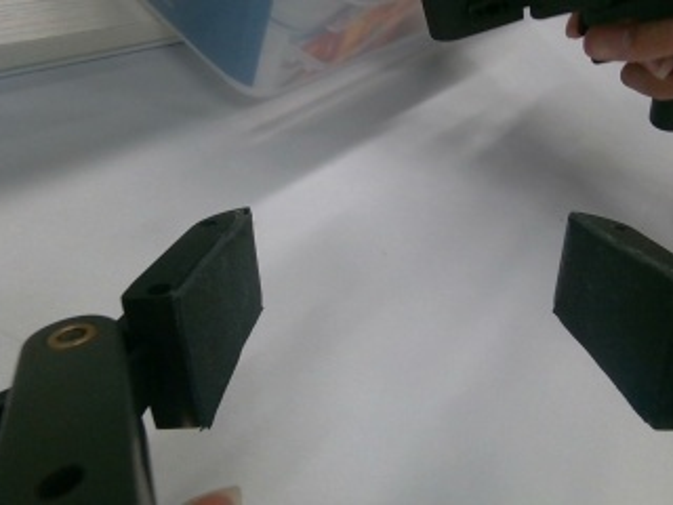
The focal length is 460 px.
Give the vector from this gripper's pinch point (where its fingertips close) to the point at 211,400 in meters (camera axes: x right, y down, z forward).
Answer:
(-0.037, 0.031, -0.024)

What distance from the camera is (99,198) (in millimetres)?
160

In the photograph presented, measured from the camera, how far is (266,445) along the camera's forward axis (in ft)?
0.45

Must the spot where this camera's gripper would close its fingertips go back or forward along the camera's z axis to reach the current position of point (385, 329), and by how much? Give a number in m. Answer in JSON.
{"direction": "forward", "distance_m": 0.063}

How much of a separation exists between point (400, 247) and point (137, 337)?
5.15 inches

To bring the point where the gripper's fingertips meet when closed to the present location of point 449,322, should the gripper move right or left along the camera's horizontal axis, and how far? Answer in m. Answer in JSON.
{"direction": "right", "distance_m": 0.031}

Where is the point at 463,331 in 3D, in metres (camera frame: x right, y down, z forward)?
(0.052, 0.032, 0.180)

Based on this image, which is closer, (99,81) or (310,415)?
(310,415)

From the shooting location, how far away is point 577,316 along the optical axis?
0.319 ft

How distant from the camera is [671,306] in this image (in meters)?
0.07

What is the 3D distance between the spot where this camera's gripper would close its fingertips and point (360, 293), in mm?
70

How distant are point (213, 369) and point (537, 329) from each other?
6.14 inches

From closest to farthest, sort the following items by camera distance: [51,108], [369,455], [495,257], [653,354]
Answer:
[653,354], [369,455], [51,108], [495,257]

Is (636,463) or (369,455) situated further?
(636,463)

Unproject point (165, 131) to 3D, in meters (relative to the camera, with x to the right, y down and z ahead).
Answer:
(-0.065, -0.047, 0.182)

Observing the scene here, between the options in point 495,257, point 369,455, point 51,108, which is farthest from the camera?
point 495,257

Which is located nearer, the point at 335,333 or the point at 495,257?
the point at 335,333

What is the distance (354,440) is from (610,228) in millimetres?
99

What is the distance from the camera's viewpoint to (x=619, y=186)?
0.28 m

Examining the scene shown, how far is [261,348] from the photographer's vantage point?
0.15 m

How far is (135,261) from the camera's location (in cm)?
15.3

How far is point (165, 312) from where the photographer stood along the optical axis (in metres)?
0.07

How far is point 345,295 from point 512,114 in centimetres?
17.9

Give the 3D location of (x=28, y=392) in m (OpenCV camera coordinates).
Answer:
(-0.039, 0.018, 0.062)

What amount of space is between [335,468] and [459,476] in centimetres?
4.4

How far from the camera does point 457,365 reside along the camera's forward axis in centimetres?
17.1
